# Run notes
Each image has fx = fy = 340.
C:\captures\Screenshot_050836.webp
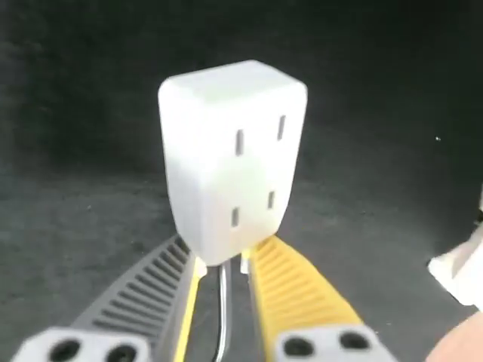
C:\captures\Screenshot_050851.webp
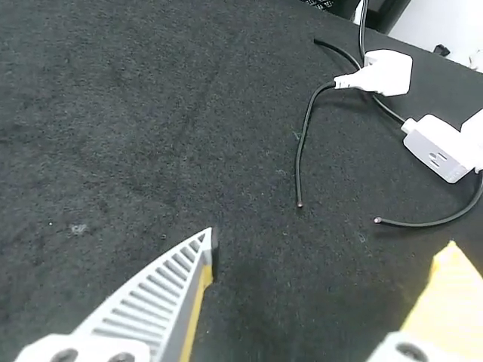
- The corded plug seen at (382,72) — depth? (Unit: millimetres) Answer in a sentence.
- The distance from the camera to the corded plug seen at (382,72) is 267 mm.
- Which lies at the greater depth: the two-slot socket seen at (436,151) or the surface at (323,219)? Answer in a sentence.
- Looking at the two-slot socket seen at (436,151) and the surface at (323,219), the one further back is the two-slot socket seen at (436,151).
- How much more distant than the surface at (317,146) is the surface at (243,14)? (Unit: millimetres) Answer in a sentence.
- Taking the surface at (317,146) as the reference, the surface at (243,14) is farther away by 70 mm.
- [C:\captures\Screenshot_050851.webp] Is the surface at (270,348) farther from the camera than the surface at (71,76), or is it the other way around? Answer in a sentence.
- As for the surface at (270,348) and the surface at (71,76), the farther away is the surface at (71,76).
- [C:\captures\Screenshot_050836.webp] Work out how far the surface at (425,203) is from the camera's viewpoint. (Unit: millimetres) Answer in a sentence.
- The distance between the camera and the surface at (425,203) comes out to 188 mm.
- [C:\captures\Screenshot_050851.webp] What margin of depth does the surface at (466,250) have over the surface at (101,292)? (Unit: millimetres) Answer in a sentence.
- From the camera, the surface at (466,250) is more distant than the surface at (101,292) by 67 mm.
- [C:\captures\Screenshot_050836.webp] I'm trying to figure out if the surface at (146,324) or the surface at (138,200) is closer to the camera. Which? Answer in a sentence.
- Comparing the surface at (146,324) with the surface at (138,200), the nearer to the camera is the surface at (146,324).
